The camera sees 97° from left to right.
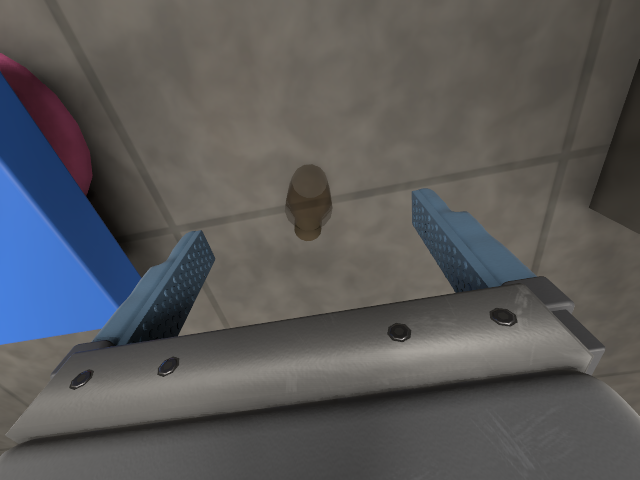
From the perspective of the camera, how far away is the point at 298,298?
0.453m

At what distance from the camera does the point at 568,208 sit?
0.377m

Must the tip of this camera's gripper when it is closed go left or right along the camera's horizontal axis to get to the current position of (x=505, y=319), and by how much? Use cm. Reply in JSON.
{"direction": "right", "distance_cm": 4.3}

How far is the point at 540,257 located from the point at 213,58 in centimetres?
49.9

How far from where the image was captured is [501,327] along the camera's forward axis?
55mm

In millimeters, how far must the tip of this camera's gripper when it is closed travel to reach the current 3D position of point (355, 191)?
219

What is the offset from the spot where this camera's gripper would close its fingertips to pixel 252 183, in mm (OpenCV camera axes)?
(-77, -63, 198)

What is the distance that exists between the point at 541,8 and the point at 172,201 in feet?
1.447

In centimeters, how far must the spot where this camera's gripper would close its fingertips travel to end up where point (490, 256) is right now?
8.8

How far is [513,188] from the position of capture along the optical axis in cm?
36.0

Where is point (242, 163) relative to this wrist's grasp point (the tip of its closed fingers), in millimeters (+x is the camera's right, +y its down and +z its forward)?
(-86, -84, 184)

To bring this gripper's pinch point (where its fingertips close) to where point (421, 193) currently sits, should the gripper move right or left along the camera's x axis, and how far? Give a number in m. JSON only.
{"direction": "right", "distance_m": 0.056}

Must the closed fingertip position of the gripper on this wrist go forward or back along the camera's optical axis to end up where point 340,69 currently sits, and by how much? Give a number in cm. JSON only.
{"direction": "forward", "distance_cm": 13.5}

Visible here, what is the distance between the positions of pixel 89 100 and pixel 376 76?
0.993 feet

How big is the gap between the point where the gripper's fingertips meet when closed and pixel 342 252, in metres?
0.259

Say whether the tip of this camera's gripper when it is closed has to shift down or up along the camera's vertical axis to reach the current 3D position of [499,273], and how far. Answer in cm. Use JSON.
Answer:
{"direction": "down", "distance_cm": 1.7}

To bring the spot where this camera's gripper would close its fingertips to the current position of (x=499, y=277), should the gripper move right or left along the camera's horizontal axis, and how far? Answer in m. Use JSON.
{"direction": "right", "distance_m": 0.059}

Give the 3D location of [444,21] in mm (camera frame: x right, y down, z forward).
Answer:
(119, -208, 269)

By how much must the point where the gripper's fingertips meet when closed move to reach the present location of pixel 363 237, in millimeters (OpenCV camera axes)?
(67, 4, 242)

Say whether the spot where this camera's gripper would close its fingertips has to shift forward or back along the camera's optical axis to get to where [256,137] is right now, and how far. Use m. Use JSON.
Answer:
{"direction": "forward", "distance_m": 0.169}
